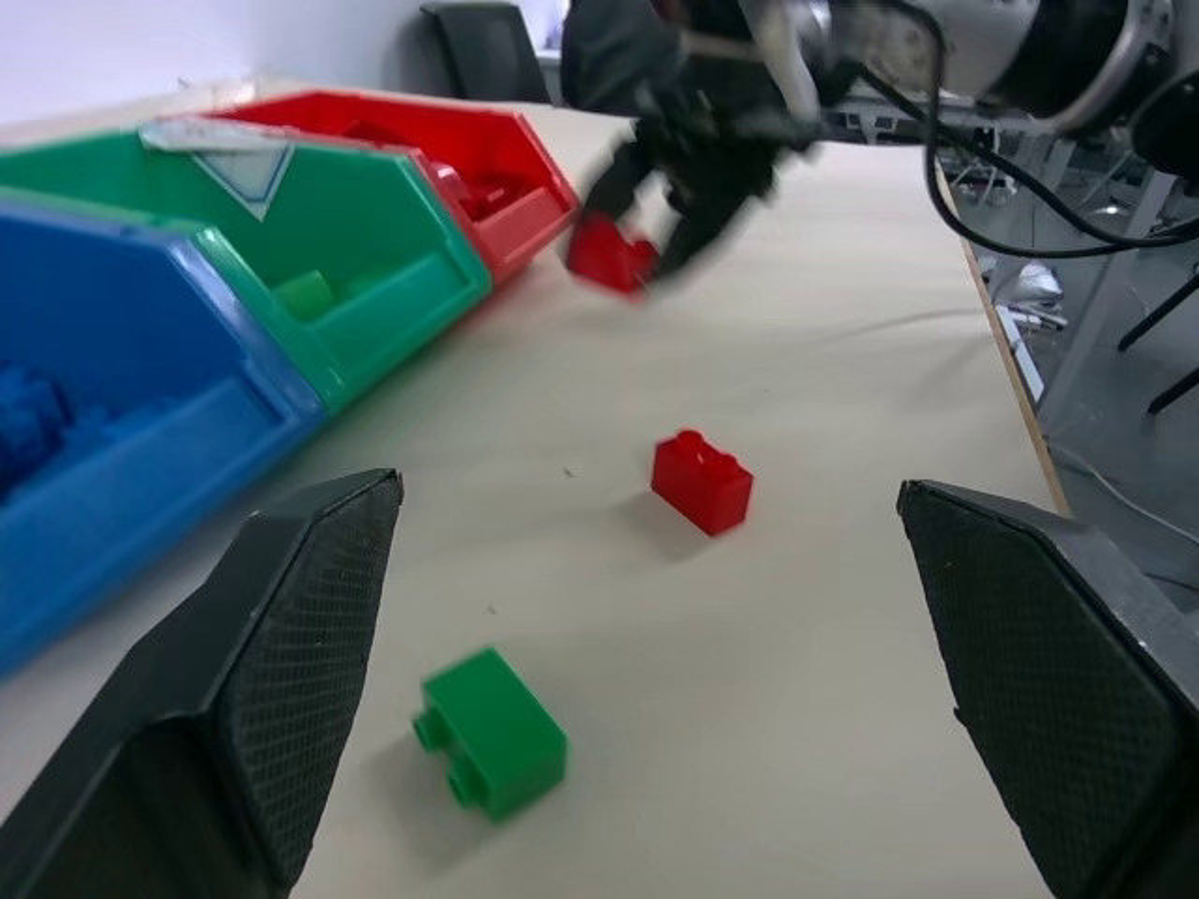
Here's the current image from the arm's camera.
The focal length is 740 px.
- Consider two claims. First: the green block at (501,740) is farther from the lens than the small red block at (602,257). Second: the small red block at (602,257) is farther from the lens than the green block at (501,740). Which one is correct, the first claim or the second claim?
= the second claim
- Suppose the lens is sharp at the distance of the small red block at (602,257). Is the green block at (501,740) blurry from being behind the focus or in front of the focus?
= in front of the focus
